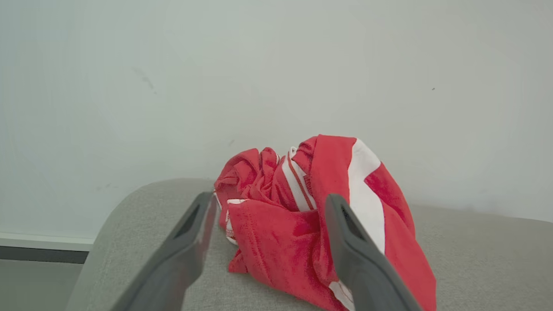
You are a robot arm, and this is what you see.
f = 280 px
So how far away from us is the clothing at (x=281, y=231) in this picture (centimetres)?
I'd estimate 23.4 centimetres.
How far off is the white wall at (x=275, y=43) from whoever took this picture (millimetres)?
Roughly 456 millimetres.
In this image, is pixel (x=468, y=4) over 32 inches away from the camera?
no
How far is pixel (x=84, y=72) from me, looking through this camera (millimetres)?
Looks like 415 millimetres.
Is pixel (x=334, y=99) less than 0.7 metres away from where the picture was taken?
yes
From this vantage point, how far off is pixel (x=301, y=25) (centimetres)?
45.1 centimetres from the camera.
